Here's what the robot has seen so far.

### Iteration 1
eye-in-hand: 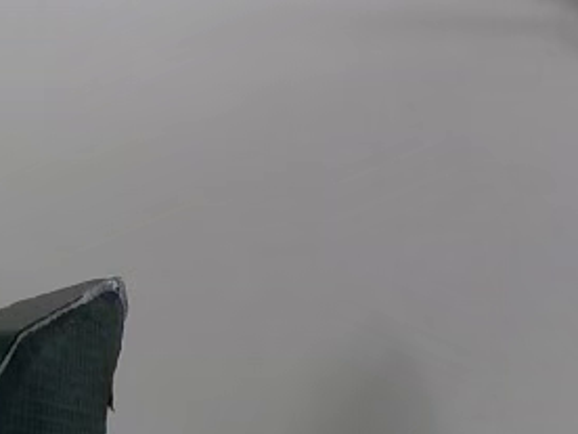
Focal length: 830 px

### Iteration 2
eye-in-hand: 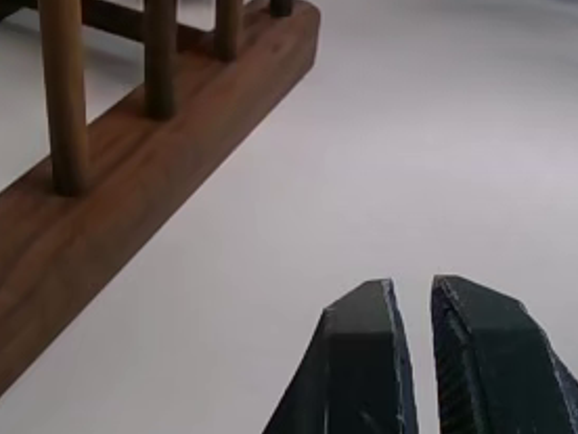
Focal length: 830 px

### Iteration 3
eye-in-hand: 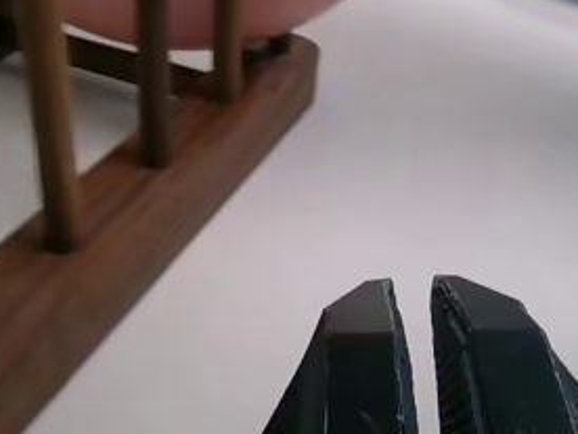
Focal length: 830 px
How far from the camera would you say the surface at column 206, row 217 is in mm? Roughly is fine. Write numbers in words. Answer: two hundred twenty-two millimetres
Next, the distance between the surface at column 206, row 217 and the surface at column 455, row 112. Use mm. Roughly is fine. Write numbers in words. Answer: one hundred nine millimetres
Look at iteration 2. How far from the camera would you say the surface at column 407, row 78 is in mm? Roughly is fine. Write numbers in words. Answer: two hundred ninety millimetres
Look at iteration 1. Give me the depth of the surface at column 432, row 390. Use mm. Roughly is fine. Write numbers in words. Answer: one hundred sixty-three millimetres
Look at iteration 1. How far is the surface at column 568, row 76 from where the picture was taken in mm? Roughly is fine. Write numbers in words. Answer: two hundred forty-one millimetres
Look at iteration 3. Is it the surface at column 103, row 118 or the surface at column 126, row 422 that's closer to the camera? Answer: the surface at column 126, row 422
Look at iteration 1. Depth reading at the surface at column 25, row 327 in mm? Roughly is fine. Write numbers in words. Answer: seventy-seven millimetres
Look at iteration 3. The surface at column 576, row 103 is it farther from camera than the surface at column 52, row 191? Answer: yep
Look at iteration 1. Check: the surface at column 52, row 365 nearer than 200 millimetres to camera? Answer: yep
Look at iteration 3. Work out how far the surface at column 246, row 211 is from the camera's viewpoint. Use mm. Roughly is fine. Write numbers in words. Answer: two hundred thirty-one millimetres
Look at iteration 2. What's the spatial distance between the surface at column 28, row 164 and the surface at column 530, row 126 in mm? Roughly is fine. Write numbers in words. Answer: one hundred fifty-nine millimetres
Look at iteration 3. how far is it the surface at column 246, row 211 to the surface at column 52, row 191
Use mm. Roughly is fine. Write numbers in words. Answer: seventy-three millimetres
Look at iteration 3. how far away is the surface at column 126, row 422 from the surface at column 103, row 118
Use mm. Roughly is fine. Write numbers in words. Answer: one hundred twenty millimetres
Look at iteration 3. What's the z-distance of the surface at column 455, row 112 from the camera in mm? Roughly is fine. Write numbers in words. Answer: two hundred eighty-six millimetres
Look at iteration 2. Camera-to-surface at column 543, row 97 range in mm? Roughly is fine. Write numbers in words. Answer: two hundred eighty-nine millimetres
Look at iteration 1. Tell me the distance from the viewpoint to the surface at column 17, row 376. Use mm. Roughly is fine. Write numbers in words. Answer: seventy-three millimetres
